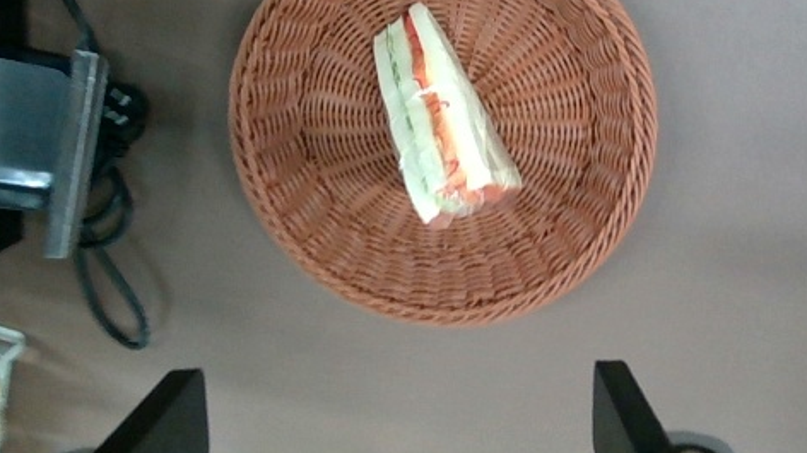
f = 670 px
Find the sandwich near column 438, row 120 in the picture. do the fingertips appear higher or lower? Lower
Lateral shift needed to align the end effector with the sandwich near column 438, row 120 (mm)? Left by 19 mm
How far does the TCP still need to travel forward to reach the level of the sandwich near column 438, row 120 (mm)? Approx. 247 mm
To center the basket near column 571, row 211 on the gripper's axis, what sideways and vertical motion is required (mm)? Right by 74 mm; down by 50 mm
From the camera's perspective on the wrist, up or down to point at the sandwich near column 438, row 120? Up
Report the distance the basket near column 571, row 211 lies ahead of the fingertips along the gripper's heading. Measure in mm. Approx. 333 mm
